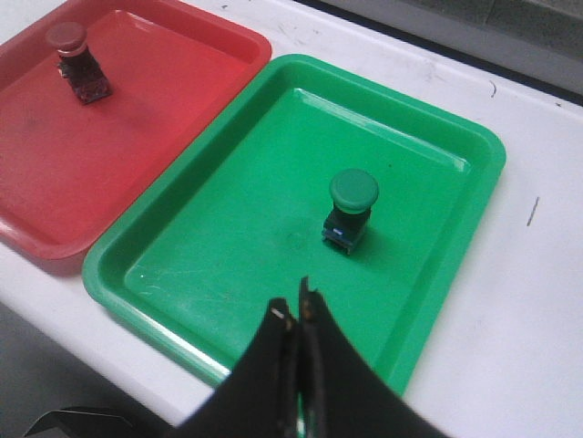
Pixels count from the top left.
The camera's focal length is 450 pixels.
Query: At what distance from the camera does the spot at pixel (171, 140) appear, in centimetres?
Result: 45.8
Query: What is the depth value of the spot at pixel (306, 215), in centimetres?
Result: 41.5
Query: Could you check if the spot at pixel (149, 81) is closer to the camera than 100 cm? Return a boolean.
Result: True
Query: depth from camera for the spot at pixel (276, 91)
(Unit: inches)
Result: 19.3
